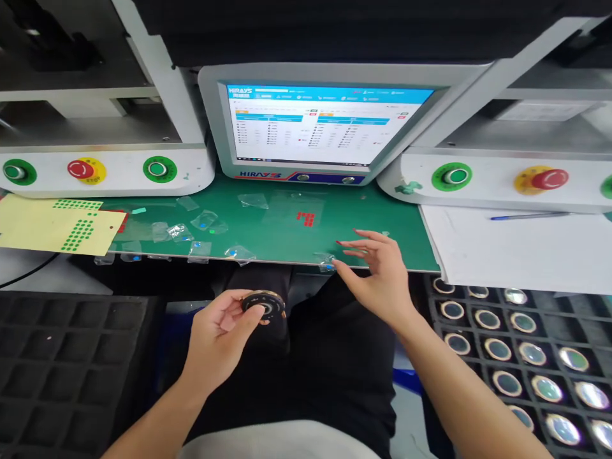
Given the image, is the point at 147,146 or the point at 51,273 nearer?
the point at 147,146

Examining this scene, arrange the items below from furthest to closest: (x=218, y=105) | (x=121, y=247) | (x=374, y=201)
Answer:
1. (x=374, y=201)
2. (x=121, y=247)
3. (x=218, y=105)

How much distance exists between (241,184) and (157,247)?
0.223 metres

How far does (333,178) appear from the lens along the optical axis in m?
0.395

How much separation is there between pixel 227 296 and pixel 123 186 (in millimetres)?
323

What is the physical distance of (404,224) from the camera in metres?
0.434

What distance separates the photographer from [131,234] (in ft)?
0.959

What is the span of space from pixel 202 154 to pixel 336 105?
21.1 cm

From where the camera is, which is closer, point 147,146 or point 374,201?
point 147,146

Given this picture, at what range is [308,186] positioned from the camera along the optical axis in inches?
16.55

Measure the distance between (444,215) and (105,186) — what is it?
61.1 centimetres

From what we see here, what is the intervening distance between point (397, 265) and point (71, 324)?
57.1cm

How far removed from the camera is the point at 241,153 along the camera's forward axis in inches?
12.53

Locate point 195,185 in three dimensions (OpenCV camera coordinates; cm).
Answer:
(-20.1, -10.8, 33.5)

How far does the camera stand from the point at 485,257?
0.416 m

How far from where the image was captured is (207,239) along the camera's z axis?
0.321 metres

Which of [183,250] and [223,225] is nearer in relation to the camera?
[183,250]

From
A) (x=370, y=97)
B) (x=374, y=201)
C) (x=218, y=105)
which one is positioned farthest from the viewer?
(x=374, y=201)

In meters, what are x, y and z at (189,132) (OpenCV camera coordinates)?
(-0.173, -0.193, 0.271)

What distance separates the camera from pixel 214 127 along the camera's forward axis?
0.256m

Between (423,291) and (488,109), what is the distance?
1.503 ft

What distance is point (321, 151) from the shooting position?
13.00 inches

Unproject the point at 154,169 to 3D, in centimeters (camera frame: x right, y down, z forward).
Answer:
(-25.1, -13.6, 28.7)
